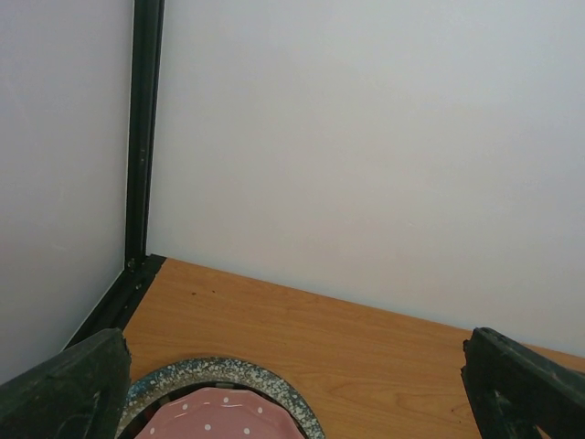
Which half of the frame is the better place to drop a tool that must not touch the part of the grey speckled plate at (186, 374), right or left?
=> right
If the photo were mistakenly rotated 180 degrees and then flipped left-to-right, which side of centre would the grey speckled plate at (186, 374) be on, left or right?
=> left
